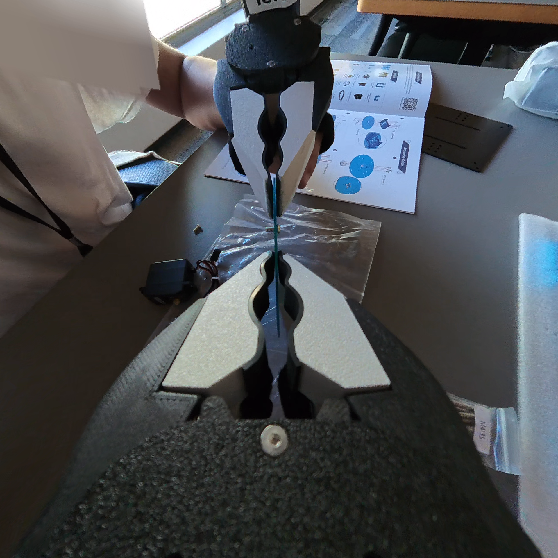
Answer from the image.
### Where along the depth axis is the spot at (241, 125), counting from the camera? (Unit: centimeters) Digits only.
17.0

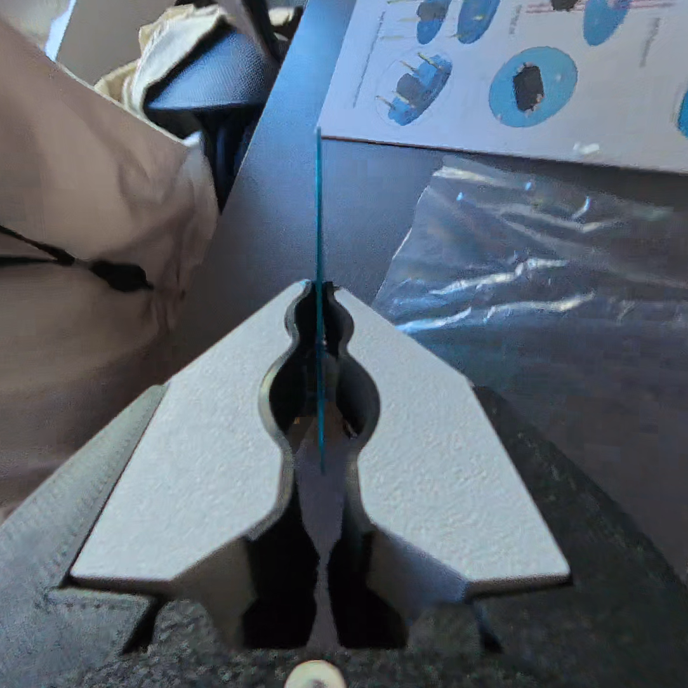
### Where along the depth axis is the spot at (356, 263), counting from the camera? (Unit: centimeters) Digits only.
29.1

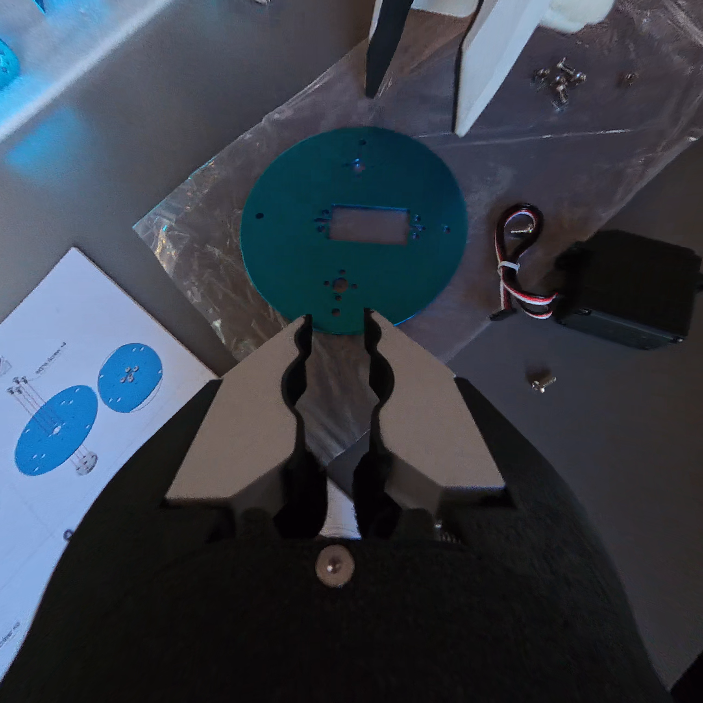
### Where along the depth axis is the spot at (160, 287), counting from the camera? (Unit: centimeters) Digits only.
17.1

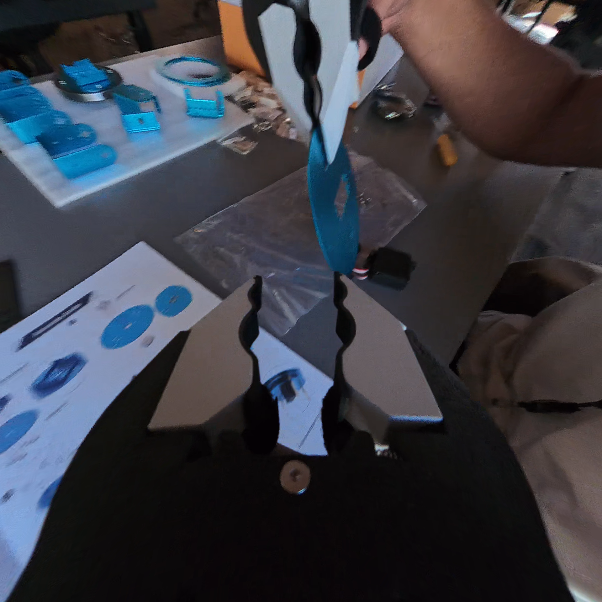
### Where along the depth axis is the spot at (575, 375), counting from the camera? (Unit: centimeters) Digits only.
26.9

